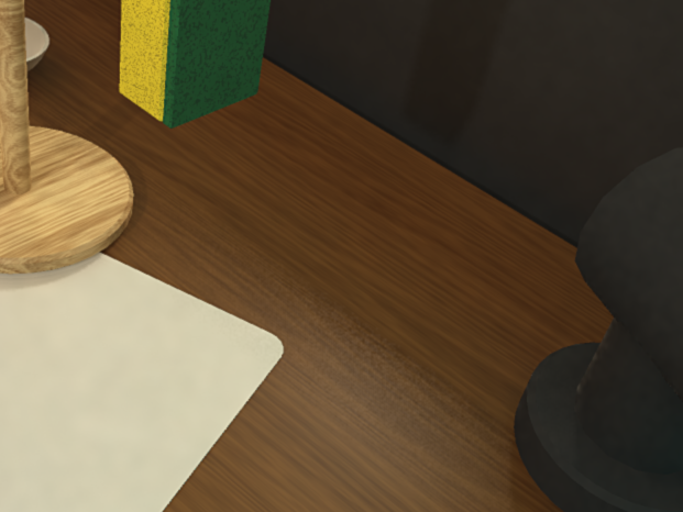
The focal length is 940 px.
(1) Tell me which of the surface at (504, 47) and the surface at (660, 335) sits nearer to the lens.
Solution: The surface at (660, 335).
(2) Distance, the surface at (143, 115) to the surface at (504, 47)?
Solution: Around 30.3 cm.
(3) quick q: the surface at (165, 463) farther from cam than the surface at (29, 46)? Yes or no?
Solution: No.
(4) Camera-to-surface at (525, 199) range?
Solution: Around 80.6 cm.
(5) From the camera, how far is the surface at (175, 17)?
Solution: Around 40.1 cm.
(6) What distance separates the surface at (143, 115) from the camera?
Solution: Around 79.1 cm.
